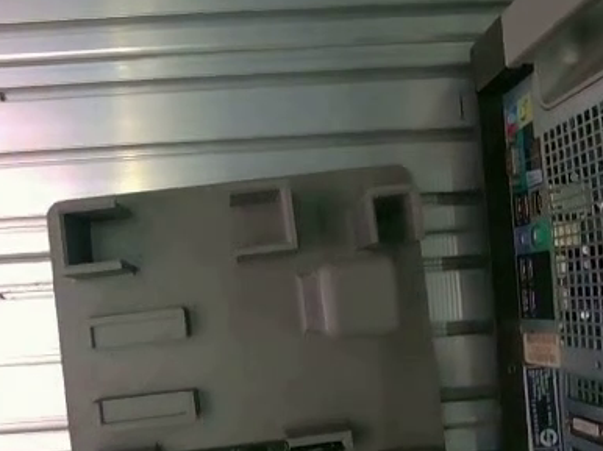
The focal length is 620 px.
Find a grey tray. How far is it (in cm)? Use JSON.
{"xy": [224, 316], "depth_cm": 36.0}
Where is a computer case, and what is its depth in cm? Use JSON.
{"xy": [597, 205], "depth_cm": 27.9}
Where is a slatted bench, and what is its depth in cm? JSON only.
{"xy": [192, 33], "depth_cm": 37.5}
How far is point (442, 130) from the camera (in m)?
0.378
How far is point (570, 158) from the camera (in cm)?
29.6
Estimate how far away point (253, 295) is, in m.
0.361
